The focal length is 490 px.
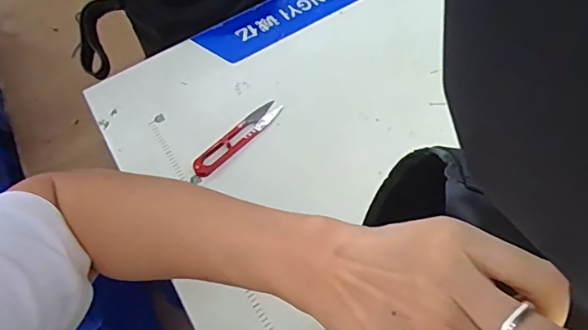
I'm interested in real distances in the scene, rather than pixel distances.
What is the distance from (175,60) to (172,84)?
0.050 m

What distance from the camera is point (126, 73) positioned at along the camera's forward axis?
0.609 meters

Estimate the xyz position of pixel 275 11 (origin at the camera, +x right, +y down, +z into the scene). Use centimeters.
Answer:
(-2.4, -20.0, 63.9)

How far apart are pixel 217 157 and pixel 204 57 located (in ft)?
0.507

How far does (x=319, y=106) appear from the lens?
556 millimetres

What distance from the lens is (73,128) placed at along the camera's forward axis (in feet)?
2.586

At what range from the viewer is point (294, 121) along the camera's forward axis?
55.5 centimetres

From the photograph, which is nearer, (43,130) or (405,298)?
(405,298)

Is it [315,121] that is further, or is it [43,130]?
[43,130]

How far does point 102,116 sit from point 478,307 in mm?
501

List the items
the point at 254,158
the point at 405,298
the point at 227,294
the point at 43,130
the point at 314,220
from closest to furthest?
the point at 405,298 < the point at 314,220 < the point at 227,294 < the point at 254,158 < the point at 43,130

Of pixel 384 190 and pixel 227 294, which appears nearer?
pixel 384 190

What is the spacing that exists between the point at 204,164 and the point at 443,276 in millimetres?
364

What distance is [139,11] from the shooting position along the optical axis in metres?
0.682

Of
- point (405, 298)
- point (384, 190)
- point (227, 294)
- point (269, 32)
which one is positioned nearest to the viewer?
point (405, 298)

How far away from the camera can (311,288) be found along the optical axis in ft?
0.776

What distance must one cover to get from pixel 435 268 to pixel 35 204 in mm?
249

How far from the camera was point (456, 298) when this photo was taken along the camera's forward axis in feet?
0.581

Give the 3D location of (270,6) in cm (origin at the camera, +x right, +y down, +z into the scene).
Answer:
(-3.1, -20.7, 64.4)

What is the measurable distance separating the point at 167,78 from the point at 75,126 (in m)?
0.294

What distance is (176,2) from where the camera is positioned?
0.732 meters

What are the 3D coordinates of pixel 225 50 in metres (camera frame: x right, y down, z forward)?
(-0.086, -0.144, 0.616)

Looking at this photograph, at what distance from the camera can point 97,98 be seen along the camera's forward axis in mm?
589
